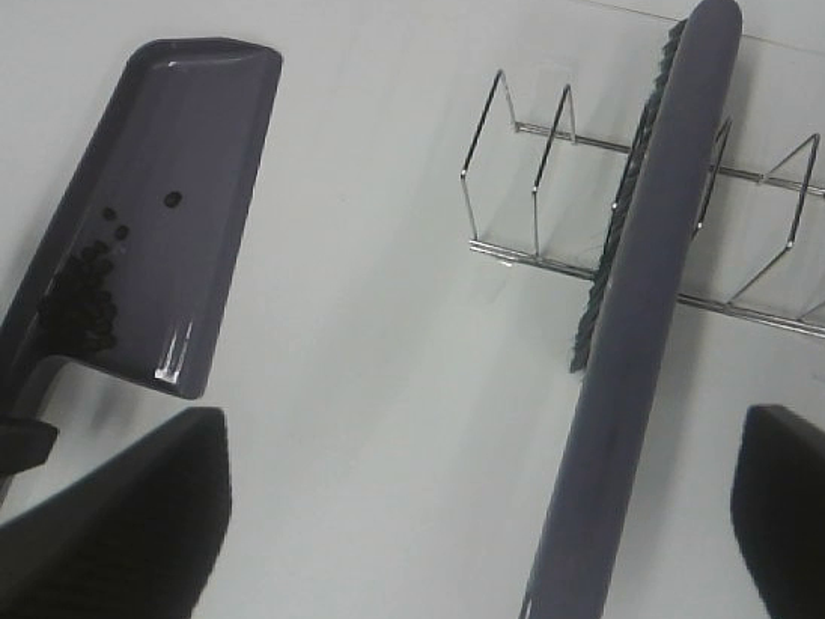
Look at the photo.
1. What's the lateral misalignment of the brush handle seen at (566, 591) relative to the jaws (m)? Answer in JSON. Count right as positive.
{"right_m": 0.033}
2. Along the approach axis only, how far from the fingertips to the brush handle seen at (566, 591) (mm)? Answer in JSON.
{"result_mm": 112}
